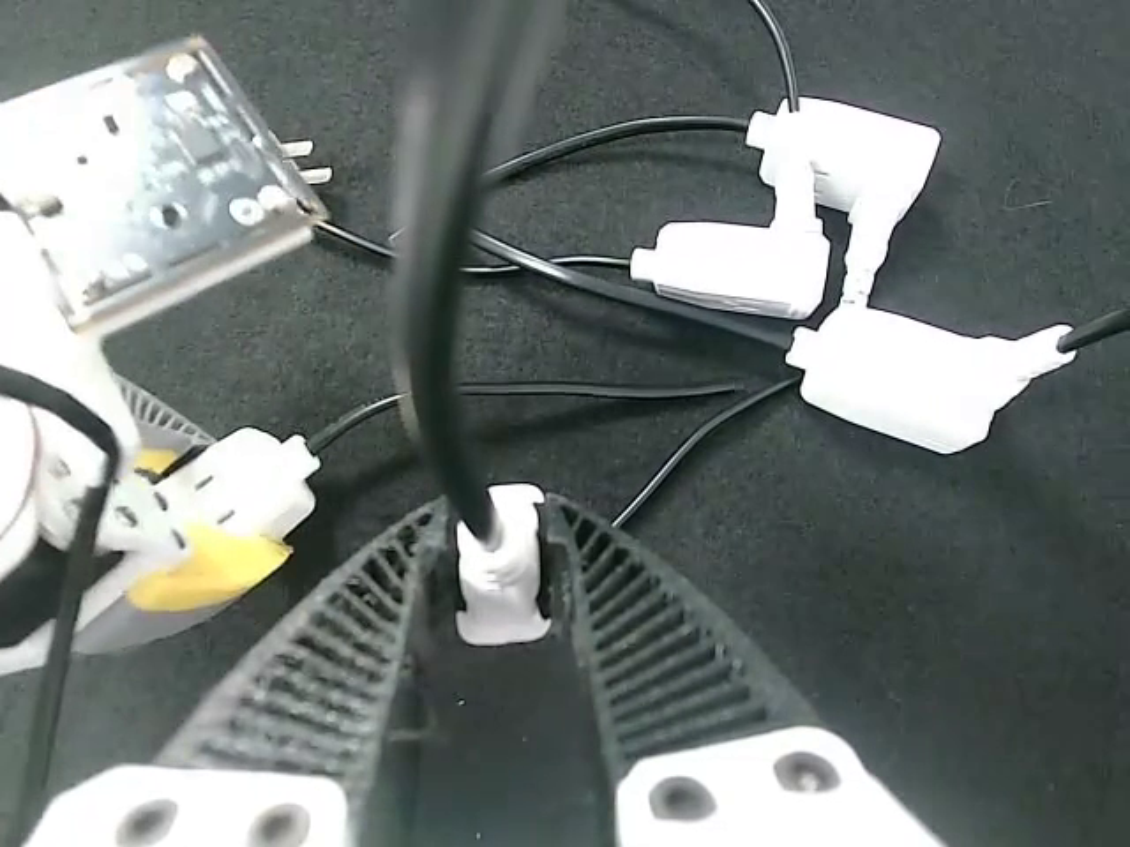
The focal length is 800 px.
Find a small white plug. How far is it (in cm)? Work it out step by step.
Pixel: (497, 574)
Edges: (457, 567), (540, 563)
Apparent size = sqrt((540 - 457)^2 + (567 - 563)^2) = 83 px
Actual size: about 1.3 cm
Depth = focal length * actual size / apparent size = 800 * 1.3 / 83 = 12.5 cm
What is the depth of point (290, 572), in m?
0.23
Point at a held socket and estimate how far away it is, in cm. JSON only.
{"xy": [221, 493], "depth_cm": 21.3}
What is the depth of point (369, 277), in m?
0.26
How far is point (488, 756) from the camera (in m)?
0.21
